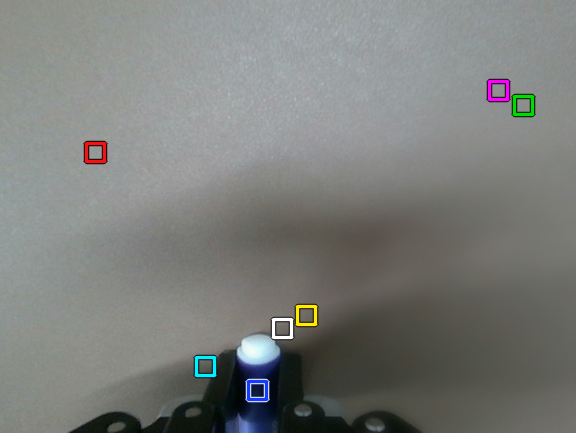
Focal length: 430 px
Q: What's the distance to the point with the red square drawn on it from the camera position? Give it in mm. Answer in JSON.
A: {"value_mm": 149}
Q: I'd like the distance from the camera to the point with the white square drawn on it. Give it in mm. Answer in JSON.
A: {"value_mm": 153}
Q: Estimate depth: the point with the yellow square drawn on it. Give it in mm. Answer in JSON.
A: {"value_mm": 151}
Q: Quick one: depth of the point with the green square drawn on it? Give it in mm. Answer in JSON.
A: {"value_mm": 138}
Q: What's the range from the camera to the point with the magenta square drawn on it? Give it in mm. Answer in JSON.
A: {"value_mm": 138}
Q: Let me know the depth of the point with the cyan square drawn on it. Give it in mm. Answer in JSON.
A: {"value_mm": 156}
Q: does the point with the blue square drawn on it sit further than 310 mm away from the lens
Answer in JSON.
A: {"value": false}
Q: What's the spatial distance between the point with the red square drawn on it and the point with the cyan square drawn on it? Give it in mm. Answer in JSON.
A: {"value_mm": 86}
